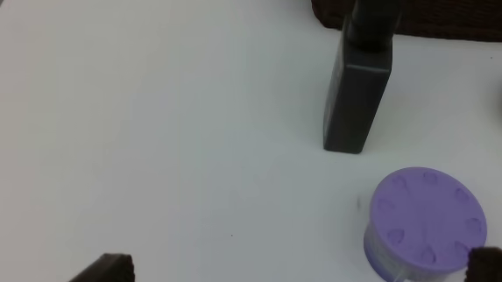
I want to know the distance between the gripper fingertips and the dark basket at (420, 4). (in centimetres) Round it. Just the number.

41

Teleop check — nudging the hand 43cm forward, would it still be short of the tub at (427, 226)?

no

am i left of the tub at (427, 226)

yes

